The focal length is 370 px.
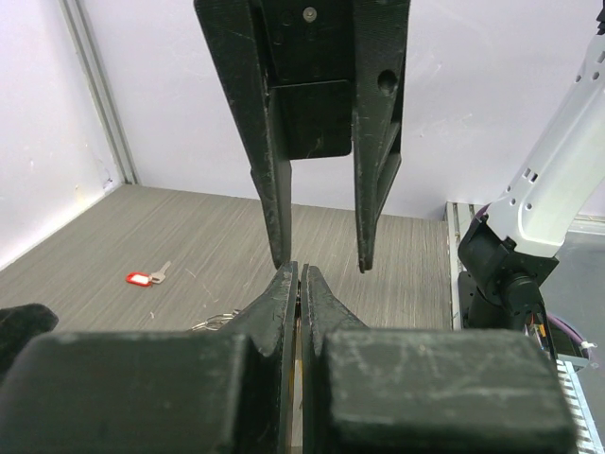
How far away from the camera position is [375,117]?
0.155 m

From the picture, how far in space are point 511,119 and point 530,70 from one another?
0.078 m

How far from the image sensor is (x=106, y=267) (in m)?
0.603

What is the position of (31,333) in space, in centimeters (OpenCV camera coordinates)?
(-26.6, 10.3, 36.0)

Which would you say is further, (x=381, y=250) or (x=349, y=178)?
(x=349, y=178)

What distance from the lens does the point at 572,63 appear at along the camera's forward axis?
551 mm

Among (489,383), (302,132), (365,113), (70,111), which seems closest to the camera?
(489,383)

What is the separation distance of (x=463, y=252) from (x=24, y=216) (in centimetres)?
72.9

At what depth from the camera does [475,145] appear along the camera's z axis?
25.74 inches

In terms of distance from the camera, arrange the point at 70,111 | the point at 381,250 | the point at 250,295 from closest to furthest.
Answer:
the point at 250,295
the point at 381,250
the point at 70,111

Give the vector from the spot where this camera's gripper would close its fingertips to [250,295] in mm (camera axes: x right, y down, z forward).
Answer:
(-74, 80, 389)

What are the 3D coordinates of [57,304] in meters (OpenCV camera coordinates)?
(-0.360, 0.110, 0.538)

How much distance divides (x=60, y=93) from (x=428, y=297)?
2.476 feet

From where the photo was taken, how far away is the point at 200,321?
501 millimetres

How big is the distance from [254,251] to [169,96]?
0.383m

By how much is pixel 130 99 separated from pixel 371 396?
886 mm

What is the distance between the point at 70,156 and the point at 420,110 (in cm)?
68.4

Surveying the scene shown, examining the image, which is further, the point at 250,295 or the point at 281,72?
the point at 250,295

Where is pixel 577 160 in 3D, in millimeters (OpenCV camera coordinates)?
(233, -58, 311)

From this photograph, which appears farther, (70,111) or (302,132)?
(70,111)

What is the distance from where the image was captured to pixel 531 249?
35.5cm

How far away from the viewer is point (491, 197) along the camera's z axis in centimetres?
69.9

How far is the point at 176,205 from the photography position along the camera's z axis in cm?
76.1

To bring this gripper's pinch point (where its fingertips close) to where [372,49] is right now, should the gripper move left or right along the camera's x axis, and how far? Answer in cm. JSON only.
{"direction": "right", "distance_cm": 3.0}

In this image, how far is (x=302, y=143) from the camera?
0.207 metres

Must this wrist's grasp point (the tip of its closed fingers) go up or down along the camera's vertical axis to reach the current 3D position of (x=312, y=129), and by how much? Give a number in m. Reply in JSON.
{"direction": "up", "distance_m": 0.071}

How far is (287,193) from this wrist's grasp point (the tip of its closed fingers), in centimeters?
5.0
